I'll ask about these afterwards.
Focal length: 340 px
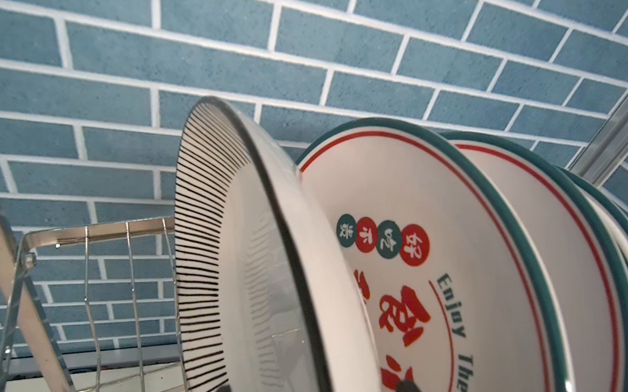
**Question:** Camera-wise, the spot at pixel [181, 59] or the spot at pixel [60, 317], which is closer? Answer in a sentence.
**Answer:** The closer one is the spot at pixel [181, 59].

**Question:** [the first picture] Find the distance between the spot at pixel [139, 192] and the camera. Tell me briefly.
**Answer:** Close to 0.355 metres.

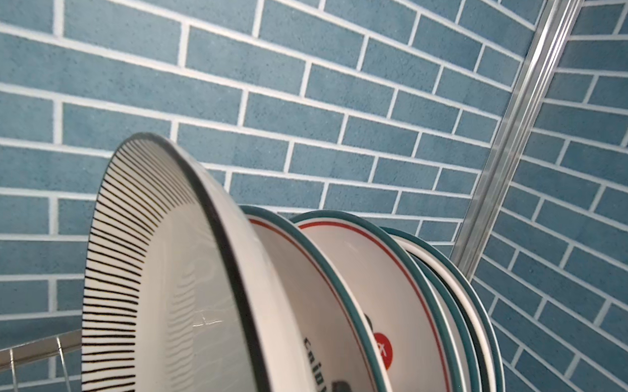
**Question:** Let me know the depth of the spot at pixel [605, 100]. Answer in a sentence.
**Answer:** That's 0.458 metres.

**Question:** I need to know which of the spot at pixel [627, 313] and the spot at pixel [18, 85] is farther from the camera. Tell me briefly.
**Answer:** The spot at pixel [627, 313], I'd say.

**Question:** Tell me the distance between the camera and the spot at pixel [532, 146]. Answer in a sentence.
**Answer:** It's about 0.535 metres away.

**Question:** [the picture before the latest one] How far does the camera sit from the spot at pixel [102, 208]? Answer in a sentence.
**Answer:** The depth is 0.353 metres.

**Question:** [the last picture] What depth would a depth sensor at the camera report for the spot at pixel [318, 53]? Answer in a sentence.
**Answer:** It's about 0.373 metres away.

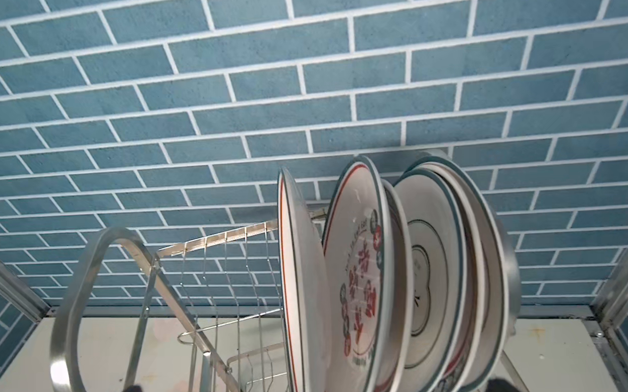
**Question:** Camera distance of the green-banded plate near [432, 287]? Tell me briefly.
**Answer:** 0.271 metres, roughly.

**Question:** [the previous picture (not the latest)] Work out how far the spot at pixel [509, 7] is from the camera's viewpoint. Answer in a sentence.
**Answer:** I'd say 0.471 metres.

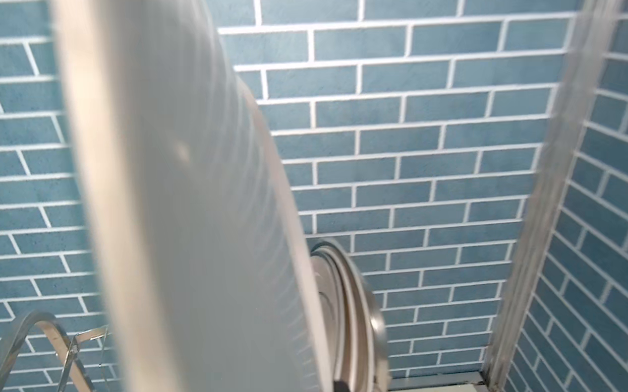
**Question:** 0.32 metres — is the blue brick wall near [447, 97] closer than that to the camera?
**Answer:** no

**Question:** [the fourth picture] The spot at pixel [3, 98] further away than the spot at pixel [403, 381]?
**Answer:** no

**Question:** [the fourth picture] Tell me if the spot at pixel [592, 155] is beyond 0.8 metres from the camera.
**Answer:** no

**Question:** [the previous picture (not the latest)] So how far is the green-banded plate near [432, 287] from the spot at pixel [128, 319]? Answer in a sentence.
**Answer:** It comes to 0.695 metres.

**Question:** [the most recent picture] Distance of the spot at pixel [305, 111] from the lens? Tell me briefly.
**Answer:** 0.476 metres.

